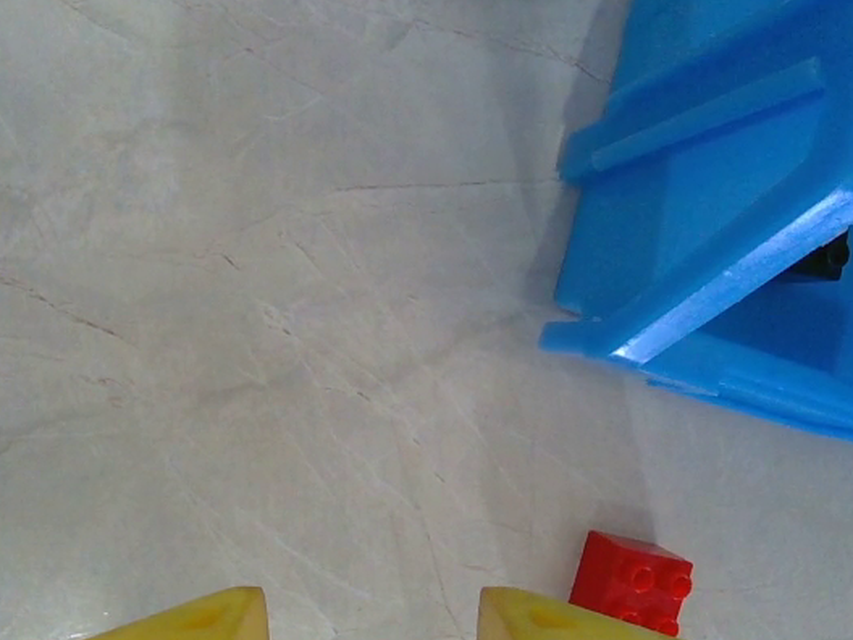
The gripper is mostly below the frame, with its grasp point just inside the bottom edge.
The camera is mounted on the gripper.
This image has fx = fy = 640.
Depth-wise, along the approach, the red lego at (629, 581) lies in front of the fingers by 9.4 centimetres.
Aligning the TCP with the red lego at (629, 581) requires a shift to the right.
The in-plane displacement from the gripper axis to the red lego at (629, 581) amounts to 8.8 centimetres right and 8.2 centimetres down.
